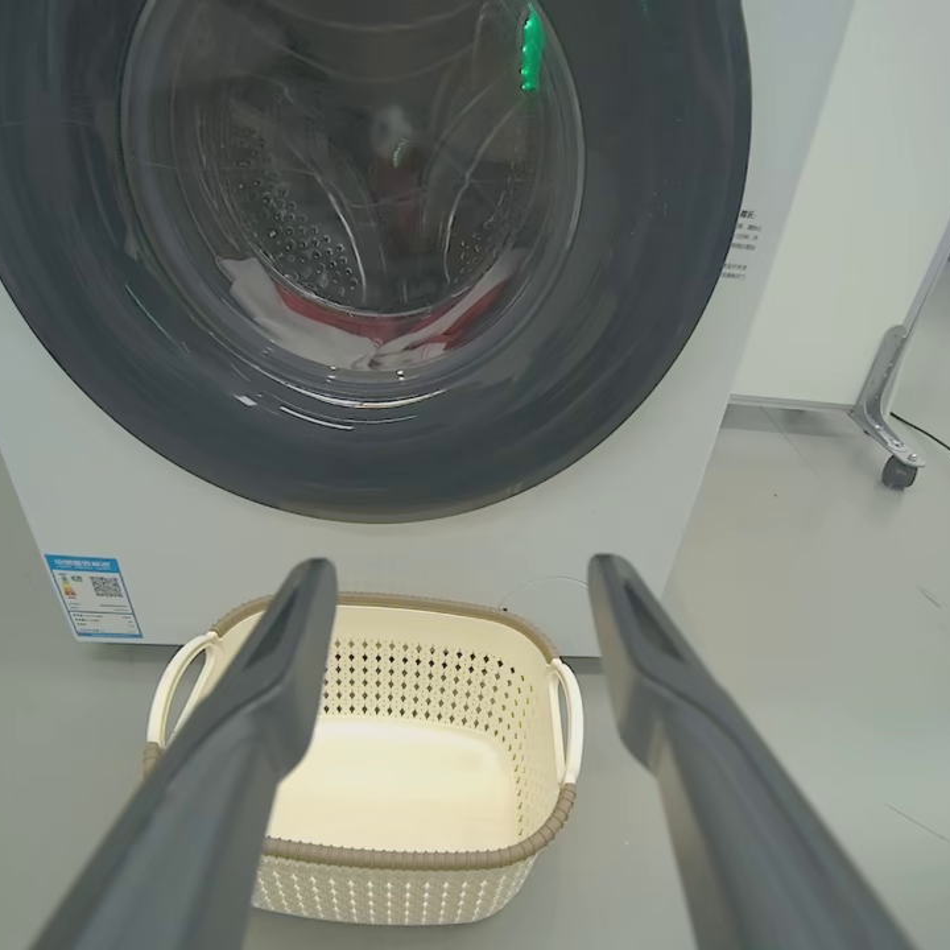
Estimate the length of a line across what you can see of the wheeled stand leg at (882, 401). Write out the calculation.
Physical size: about 22.2 cm
Edge pixels: (877, 355), (893, 489)
Size in the image = sqrt((893 - 877)^2 + (489 - 355)^2) = 135 px
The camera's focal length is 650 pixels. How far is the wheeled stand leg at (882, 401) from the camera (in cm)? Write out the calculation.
Depth = focal length * physical size / size in the image = 650 * 22.2 / 135 = 106.9 cm
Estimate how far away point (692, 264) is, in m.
0.377
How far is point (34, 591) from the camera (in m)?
0.667
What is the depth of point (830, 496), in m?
0.964
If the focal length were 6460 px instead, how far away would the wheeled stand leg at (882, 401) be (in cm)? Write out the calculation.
Depth = focal length * physical size / size in the image = 6460 * 22.2 / 135 = 1062.3 cm
